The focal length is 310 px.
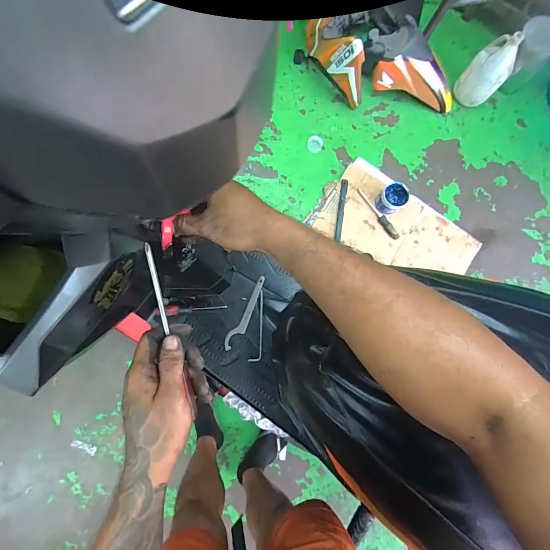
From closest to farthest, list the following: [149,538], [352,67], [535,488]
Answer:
1. [535,488]
2. [149,538]
3. [352,67]

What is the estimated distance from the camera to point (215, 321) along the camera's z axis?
2.404 ft

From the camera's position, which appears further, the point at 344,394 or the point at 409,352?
the point at 344,394

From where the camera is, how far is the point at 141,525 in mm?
269

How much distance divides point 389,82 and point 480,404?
4.534 ft

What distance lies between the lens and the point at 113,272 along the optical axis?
348 millimetres

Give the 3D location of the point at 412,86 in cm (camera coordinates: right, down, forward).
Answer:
(55.4, -75.8, 126.7)

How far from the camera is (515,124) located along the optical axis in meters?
1.35

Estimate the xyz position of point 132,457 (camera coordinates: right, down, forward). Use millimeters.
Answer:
(-128, 164, 283)

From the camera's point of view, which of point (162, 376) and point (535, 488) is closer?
point (535, 488)

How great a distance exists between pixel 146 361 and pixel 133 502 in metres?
0.12

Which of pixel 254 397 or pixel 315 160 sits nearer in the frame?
pixel 254 397

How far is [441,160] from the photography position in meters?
1.34

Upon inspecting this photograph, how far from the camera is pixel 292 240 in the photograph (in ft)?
0.97

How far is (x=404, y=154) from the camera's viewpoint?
1.33 meters

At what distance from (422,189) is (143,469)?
4.601 feet

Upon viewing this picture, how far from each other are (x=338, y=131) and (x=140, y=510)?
1.38 m

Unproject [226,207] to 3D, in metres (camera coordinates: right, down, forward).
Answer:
(-0.048, -0.067, 0.313)

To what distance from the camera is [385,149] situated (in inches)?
52.62

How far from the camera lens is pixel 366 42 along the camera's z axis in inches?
49.19

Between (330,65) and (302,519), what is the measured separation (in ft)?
4.59

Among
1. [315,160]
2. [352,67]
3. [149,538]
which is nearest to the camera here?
[149,538]

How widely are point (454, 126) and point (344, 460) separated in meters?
1.48
